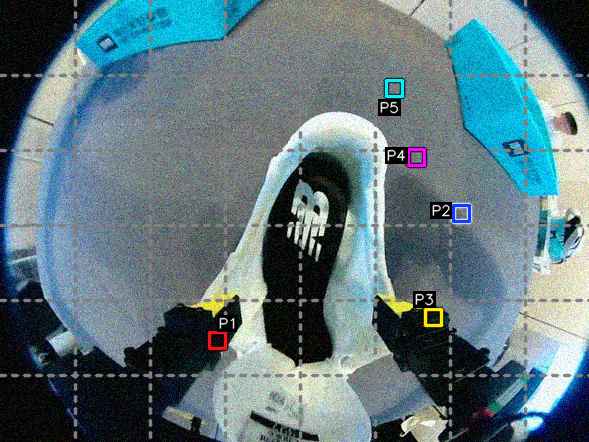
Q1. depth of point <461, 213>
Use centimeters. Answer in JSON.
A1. {"result_cm": 22.5}

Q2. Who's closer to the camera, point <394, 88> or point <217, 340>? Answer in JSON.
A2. {"result": "point <217, 340>"}

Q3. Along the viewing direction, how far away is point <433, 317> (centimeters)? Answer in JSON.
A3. {"result_cm": 6.7}

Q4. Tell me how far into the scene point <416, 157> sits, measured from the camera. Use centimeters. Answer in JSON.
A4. {"result_cm": 20.7}

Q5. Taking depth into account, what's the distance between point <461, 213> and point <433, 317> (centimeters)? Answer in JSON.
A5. {"result_cm": 24.4}

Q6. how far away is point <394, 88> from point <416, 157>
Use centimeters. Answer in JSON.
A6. {"result_cm": 10.3}

